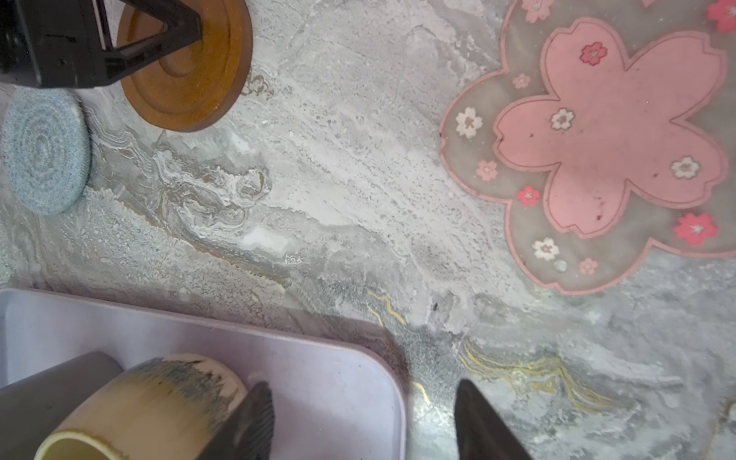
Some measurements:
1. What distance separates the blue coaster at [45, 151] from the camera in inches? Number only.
10.8
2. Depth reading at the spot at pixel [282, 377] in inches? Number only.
9.1
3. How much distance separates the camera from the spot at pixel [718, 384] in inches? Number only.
6.5
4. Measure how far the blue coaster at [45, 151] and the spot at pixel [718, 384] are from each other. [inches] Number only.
18.5
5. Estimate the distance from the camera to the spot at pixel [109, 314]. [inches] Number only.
10.7
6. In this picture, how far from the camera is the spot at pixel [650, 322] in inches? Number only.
6.7
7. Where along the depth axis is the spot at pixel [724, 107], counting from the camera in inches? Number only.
6.0
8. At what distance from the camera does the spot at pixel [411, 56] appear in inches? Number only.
7.5
